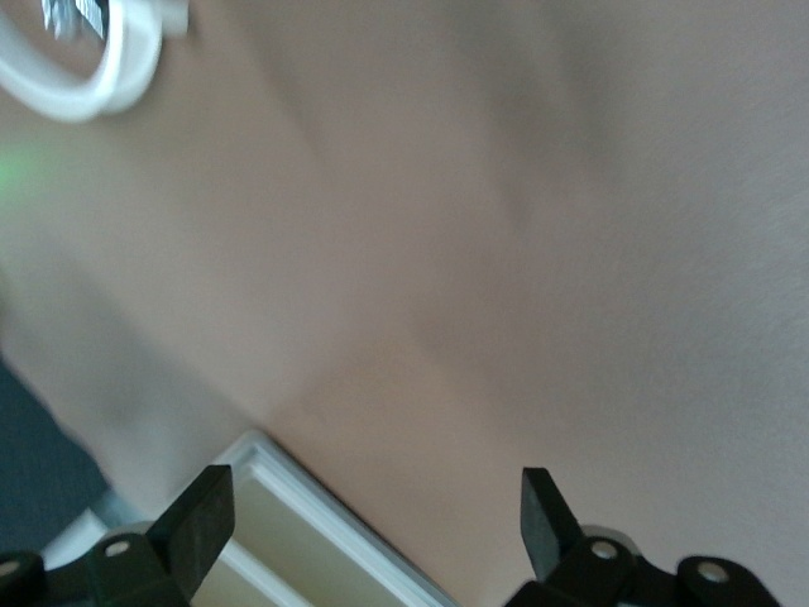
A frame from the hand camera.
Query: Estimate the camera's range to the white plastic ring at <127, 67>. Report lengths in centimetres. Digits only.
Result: 25.3
